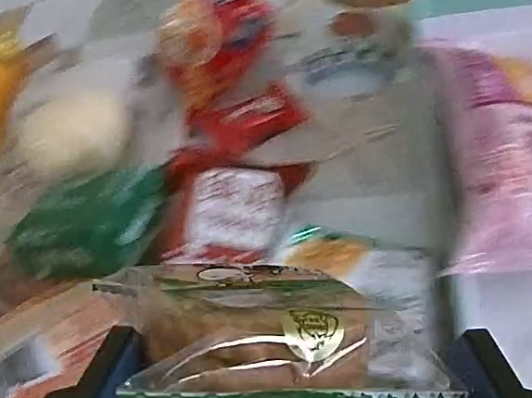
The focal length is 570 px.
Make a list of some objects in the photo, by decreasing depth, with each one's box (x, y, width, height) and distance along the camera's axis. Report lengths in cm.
red candy wrapper: [191, 82, 117, 74]; 26.3 cm
white round bun: [18, 91, 114, 89]; 26.0 cm
red candy wrapper: [154, 148, 158, 116]; 22.6 cm
green snack package: [6, 168, 160, 111]; 21.8 cm

